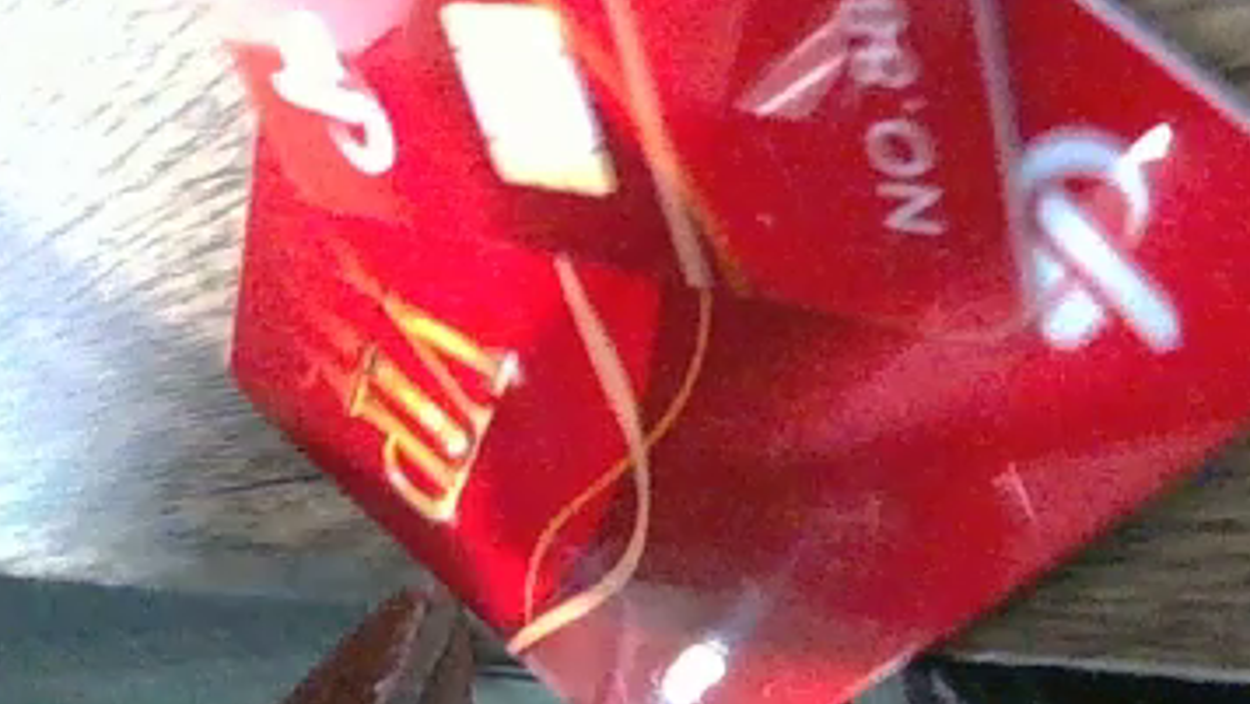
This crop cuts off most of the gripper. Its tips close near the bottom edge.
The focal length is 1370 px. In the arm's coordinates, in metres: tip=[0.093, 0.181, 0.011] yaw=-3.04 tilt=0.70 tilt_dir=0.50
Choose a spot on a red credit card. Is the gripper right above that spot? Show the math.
Red credit card: at (835, 492)
Going straight down, the gripper lands at: (673, 656)
Offset right in the image: about 0.011 m
Offset up in the image: about 0.027 m
Image right, in the arm's axes = (cos(yaw), sin(yaw)) = (cos(-3.04), sin(-3.04)) = (-0.995, -0.101)
Image up, in the arm's axes = (-sin(yaw), cos(yaw)) = (0.101, -0.995)
Move = offset right * image right + offset up * image up = 0.011 * (-0.995, -0.101) + 0.027 * (0.101, -0.995) = (-0.008, -0.028) m
Goal = tip + move = (0.093, 0.181) + (-0.008, -0.028) = (0.085, 0.153) m
Length of the move = sqrt((-0.008)^2 + (-0.028)^2) = 0.029 m
Lined up (within 0.02 m)? 0.029 >= 0.02, so no
